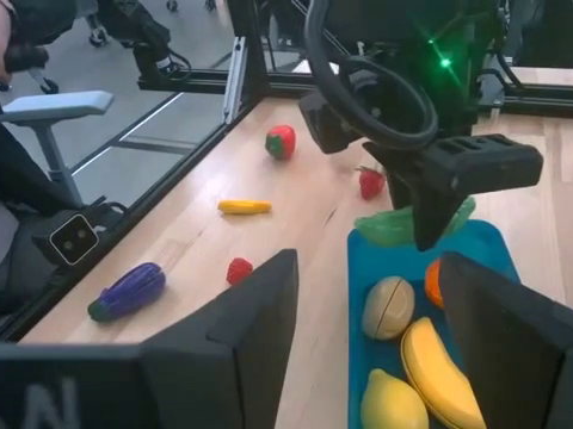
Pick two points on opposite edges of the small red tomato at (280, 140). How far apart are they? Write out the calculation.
Actual span ≈ 4.7 cm
Endpoints: (280, 125), (280, 159)
Span in the image = 159 - 125 = 34 px
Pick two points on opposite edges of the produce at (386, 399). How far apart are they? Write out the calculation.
Actual span ≈ 3.8 cm
Endpoints: (363, 399), (420, 399)
Span in the image = 420 - 363 = 57 px
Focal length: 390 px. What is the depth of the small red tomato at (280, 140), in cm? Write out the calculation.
Depth = focal length * actual span / span in the image = 390 * 4.7 / 34 = 53.9 cm
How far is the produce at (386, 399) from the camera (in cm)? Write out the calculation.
Depth = focal length * actual span / span in the image = 390 * 3.8 / 57 = 26.0 cm
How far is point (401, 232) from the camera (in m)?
0.293
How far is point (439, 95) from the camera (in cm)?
24.0
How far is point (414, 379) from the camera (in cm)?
28.5
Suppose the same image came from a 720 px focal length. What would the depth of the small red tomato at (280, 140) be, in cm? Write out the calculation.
Depth = focal length * actual span / span in the image = 720 * 4.7 / 34 = 99.5 cm
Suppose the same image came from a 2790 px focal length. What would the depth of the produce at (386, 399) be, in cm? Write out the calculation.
Depth = focal length * actual span / span in the image = 2790 * 3.8 / 57 = 186.0 cm
